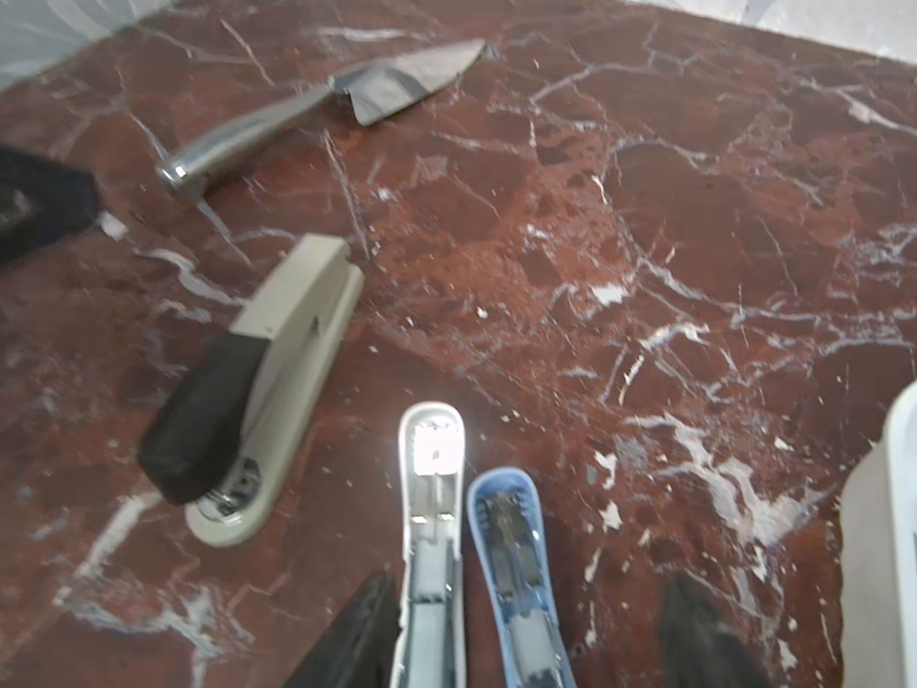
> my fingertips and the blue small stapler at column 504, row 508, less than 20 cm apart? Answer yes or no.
yes
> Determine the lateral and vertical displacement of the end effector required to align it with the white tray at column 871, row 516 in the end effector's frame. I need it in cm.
13 cm to the right, 6 cm down
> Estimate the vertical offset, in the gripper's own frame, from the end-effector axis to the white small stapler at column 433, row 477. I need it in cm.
7 cm down
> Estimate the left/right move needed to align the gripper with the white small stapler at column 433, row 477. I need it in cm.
4 cm to the left
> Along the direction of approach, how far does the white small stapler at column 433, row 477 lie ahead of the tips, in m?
0.10 m
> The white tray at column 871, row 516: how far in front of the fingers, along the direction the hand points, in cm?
7 cm
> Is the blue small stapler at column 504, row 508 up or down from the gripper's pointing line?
down
